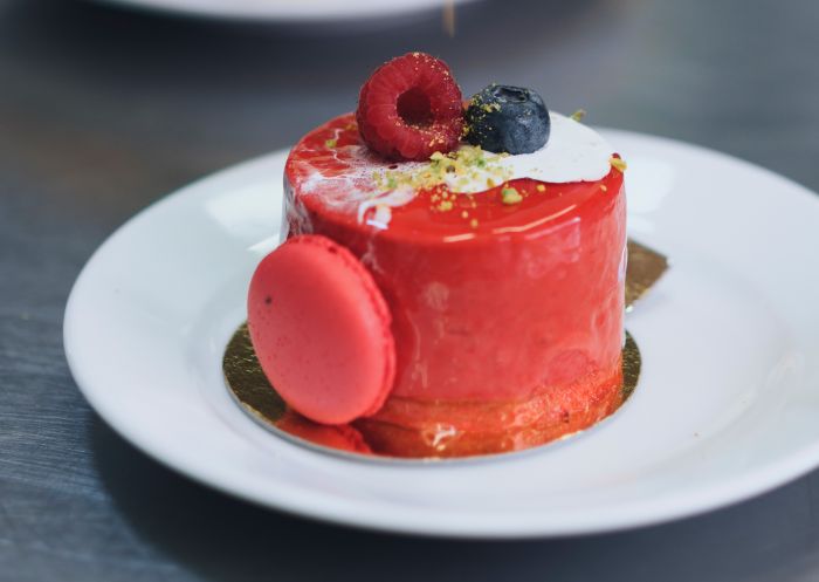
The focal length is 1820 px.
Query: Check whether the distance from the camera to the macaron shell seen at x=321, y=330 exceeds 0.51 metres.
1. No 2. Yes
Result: 1
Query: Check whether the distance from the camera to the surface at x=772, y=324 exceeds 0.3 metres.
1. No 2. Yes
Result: 2
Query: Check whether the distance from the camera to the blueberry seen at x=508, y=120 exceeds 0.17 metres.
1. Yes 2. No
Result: 1
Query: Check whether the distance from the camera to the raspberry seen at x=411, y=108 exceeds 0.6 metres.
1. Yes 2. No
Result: 2
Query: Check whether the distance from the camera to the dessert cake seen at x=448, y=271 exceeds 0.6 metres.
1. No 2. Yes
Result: 1
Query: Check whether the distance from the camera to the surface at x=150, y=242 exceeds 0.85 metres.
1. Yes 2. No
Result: 2
